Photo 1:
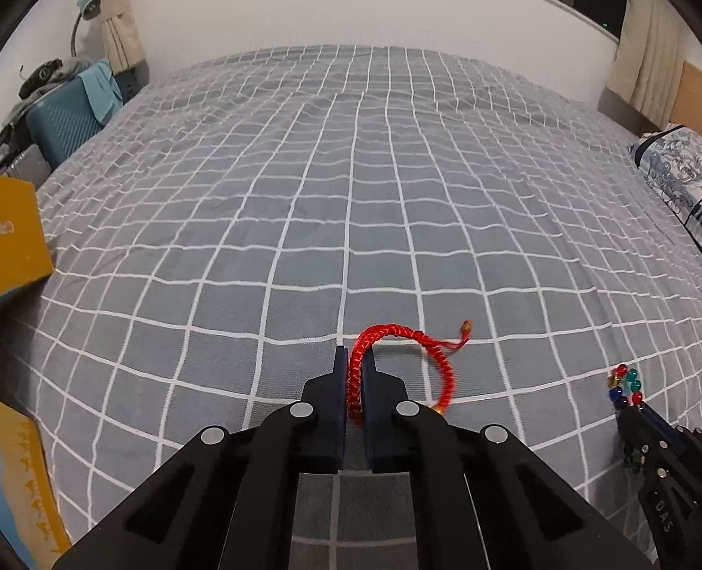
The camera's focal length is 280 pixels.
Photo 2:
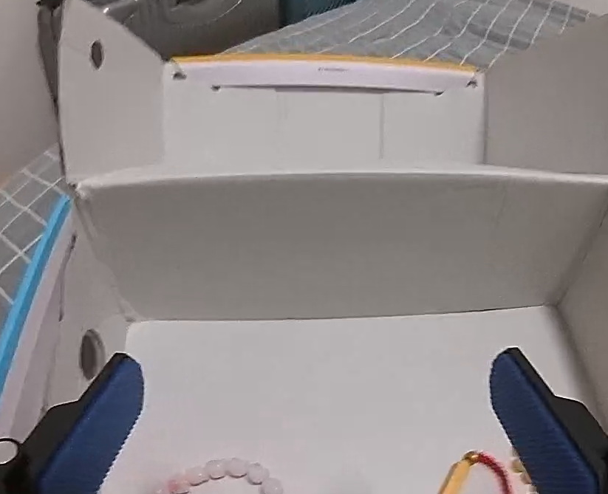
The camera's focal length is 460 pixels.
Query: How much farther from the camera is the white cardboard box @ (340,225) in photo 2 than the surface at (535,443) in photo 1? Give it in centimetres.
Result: 14.3 centimetres
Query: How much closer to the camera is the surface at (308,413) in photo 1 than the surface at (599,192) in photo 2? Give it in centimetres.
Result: 17.5 centimetres
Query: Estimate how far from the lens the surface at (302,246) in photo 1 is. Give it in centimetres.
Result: 20.7 centimetres
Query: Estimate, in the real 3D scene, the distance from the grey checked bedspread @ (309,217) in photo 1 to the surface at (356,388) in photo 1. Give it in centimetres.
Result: 16.6 centimetres
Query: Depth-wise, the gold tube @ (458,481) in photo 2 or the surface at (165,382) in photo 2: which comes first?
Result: the gold tube @ (458,481) in photo 2
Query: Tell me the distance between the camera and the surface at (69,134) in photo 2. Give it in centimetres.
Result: 22.7 centimetres
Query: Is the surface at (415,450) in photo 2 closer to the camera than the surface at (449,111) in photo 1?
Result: yes
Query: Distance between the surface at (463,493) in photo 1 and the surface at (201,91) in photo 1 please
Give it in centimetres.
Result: 82.5 centimetres
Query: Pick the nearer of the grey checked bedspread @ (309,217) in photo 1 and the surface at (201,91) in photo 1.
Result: the grey checked bedspread @ (309,217) in photo 1
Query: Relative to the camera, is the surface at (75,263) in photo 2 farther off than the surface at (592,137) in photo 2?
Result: no
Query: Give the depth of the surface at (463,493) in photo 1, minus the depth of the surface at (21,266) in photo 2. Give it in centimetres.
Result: -29.1 centimetres
